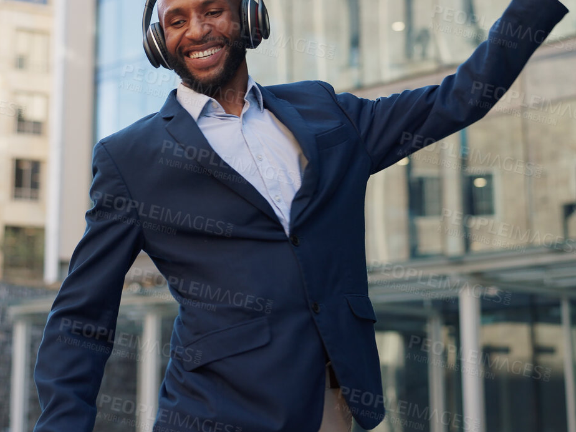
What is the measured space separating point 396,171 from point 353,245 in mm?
16624

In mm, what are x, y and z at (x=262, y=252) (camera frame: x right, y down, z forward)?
(-49, 69, 2038)

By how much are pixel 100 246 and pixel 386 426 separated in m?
18.9

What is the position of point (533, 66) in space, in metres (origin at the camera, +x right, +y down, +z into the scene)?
(3.92, -2.40, 17.24)

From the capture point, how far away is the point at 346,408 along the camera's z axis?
207cm

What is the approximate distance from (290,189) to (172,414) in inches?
19.6

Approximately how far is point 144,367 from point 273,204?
57.5 feet

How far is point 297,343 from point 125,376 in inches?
906

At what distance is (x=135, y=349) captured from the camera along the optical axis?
2449 centimetres

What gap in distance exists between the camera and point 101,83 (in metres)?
24.6

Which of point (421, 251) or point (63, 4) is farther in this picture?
point (63, 4)

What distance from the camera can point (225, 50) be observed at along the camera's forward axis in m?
2.23

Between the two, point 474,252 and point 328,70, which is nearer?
point 474,252

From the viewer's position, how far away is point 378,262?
60.1 ft

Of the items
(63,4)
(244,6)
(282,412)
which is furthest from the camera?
(63,4)

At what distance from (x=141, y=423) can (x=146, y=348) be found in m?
3.63

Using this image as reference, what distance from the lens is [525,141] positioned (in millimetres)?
17076

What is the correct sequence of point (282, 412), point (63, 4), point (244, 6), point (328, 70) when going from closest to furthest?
point (282, 412)
point (244, 6)
point (328, 70)
point (63, 4)

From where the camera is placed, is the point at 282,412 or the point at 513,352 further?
the point at 513,352

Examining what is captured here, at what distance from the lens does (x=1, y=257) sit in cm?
4550

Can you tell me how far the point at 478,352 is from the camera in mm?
14857

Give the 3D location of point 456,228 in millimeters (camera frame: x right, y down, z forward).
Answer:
(2747, 201, 17688)

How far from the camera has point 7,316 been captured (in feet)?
75.1
